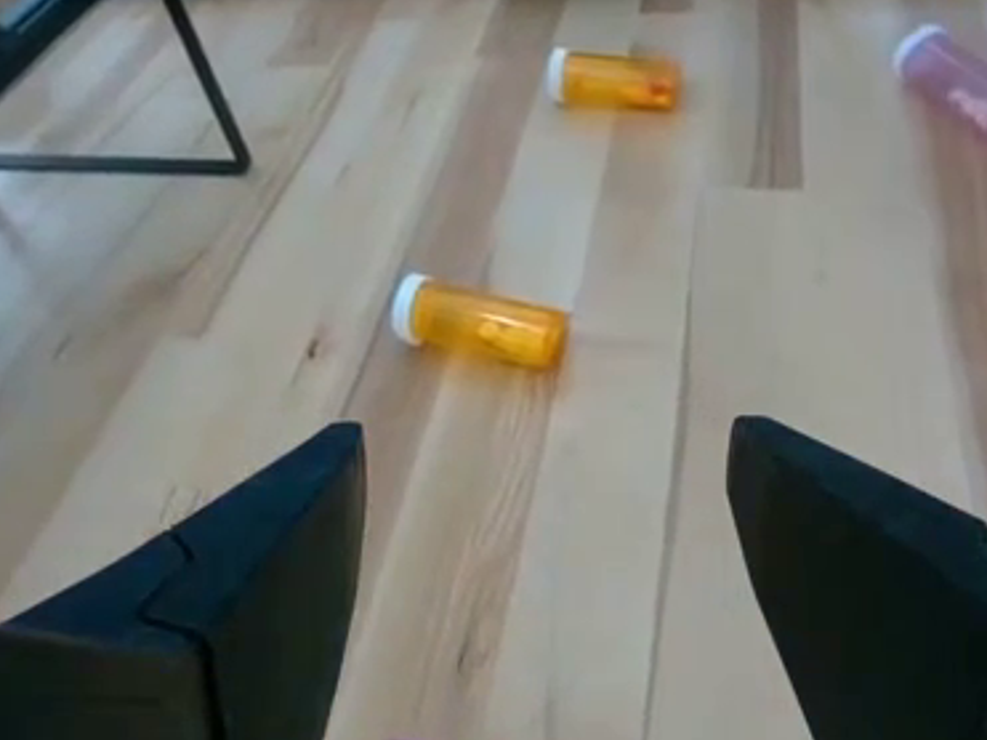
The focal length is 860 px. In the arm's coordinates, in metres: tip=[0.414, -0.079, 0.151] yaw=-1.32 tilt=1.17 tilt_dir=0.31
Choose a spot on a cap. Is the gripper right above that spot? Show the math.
Cap: pixel (927, 33)
Spot straight below the gripper: below the image
Error right in the image ≈ 0.200 m
Error up in the image ≈ 0.332 m
Image right, in the arm's axes = (cos(yaw), sin(yaw)) = (cos(-1.32), sin(-1.32)) = (0.248, -0.969)
Image up, in the arm's axes = (-sin(yaw), cos(yaw)) = (0.969, 0.248)
Move = error right × image right + error up × image up = 0.200 × (0.248, -0.969) + 0.332 × (0.969, 0.248) = (0.371, -0.111) m
Goal = tip + move = (0.414, -0.079) + (0.371, -0.111) = (0.785, -0.190) m
Length of the move = √(0.371² + (-0.111)²) = 0.387 m
Lined up (within 0.02 m)? 0.387 ≥ 0.02, so no
